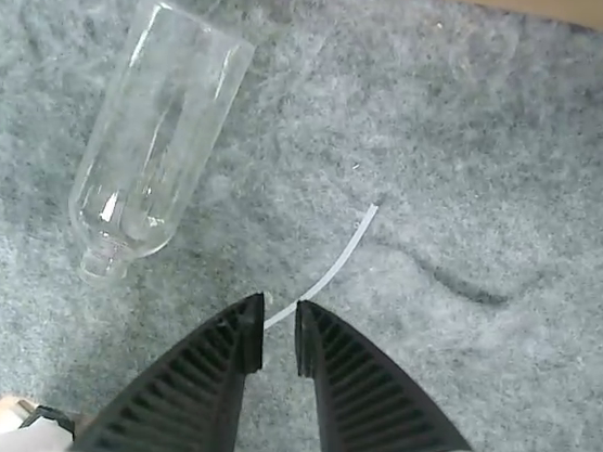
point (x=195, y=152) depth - 212 millimetres
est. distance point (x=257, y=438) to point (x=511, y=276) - 139 millimetres
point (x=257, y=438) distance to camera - 234 millimetres
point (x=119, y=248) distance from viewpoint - 226 millimetres
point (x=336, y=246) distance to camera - 210 millimetres
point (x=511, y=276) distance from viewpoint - 201 millimetres
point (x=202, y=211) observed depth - 217 millimetres
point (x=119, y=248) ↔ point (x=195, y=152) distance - 58 millimetres
